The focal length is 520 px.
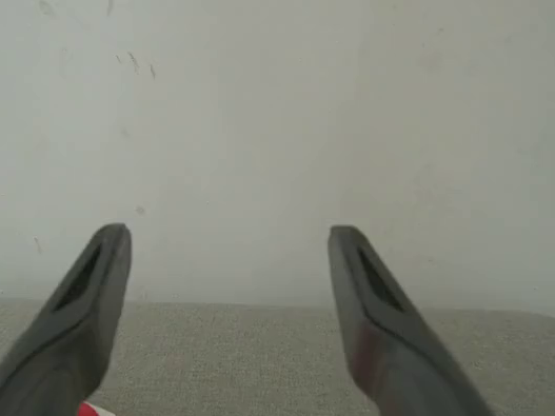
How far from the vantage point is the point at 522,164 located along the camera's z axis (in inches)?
20.51

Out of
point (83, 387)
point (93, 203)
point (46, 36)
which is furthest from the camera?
point (93, 203)

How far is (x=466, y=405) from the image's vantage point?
0.070 meters

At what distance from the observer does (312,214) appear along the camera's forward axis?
54.7 cm

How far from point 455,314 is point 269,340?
0.552ft

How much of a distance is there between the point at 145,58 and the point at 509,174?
37.0 centimetres

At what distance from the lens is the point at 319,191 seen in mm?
536

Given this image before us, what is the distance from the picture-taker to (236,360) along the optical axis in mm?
387

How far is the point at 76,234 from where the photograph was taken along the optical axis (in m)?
0.562

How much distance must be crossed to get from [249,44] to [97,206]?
23.8 centimetres

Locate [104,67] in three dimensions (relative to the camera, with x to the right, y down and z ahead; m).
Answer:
(-0.168, -0.136, 0.483)

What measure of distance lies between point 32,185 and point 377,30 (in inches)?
15.20

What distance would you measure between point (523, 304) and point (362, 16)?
356mm

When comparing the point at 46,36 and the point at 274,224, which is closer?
the point at 46,36

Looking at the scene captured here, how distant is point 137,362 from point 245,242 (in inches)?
8.27

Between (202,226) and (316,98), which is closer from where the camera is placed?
(316,98)

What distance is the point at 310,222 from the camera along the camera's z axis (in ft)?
1.810

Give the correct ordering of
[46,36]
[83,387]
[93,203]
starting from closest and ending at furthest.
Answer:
[83,387]
[46,36]
[93,203]

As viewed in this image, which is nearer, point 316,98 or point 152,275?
point 316,98

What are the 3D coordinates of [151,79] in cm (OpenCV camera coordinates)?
(-12.3, -12.4, 48.7)

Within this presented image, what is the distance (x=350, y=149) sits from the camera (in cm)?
51.6

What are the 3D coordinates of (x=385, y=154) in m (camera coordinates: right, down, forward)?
(0.104, -0.053, 0.518)

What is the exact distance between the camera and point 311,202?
21.33 inches
